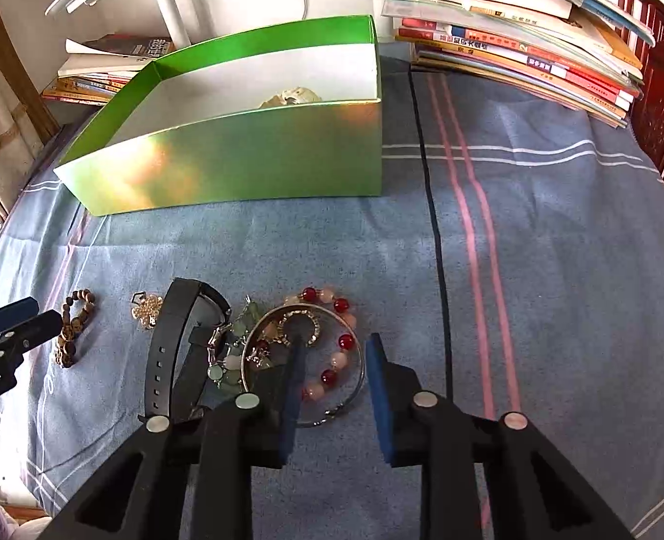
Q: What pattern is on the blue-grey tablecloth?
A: pink and white stripes
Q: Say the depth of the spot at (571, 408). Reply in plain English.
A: I'd say 11.1 cm.
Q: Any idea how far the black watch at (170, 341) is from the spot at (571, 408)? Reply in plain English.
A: roughly 20.8 cm
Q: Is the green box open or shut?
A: open
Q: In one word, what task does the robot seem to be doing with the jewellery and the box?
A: Tidying
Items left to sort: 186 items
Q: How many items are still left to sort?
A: There are 186 items left to sort.
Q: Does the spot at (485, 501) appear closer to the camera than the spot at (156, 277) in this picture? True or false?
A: true
